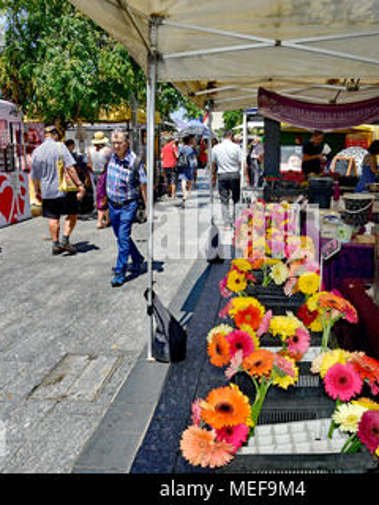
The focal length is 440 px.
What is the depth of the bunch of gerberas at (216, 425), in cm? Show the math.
Endpoints: (215, 388), (215, 468)
Actual size: about 32.2 cm
Size in the image = 468 - 388 = 80 px
Depth = focal length * actual size / size in the image = 440 * 32.2 / 80 = 177.1 cm
